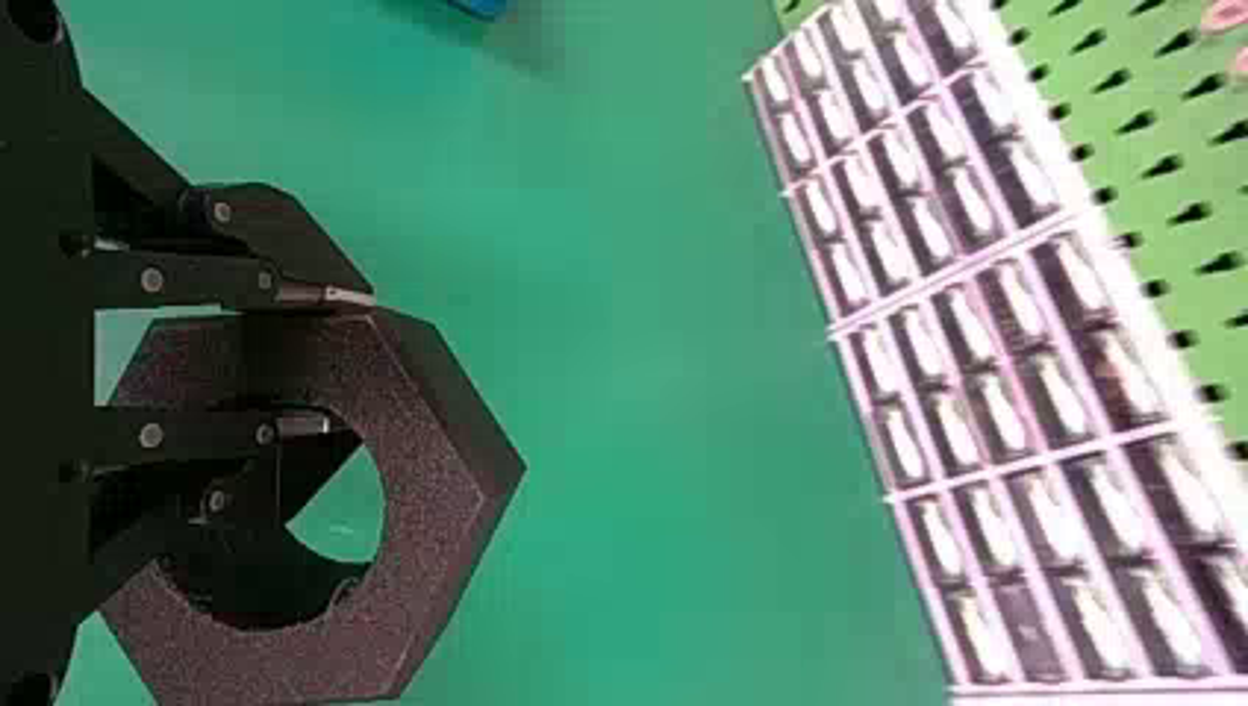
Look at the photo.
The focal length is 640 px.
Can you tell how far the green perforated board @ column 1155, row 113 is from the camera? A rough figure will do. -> The depth is 22 inches.
